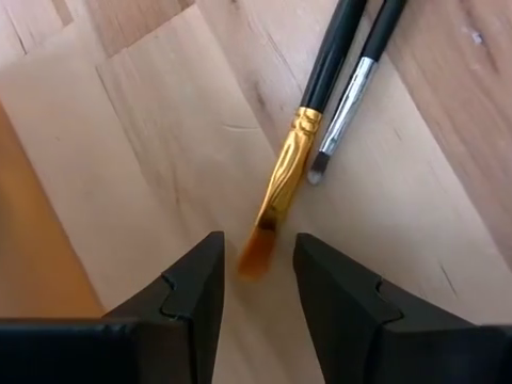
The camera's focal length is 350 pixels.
If a horizontal line sweeps down the photo from its top edge, which would it touch first, the gold ferrule or the paintbrush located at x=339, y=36?
Options: the paintbrush | the gold ferrule

the paintbrush

Which way should the gripper drift, left or right, to steer clear of the paintbrush?
Options: left | right

left

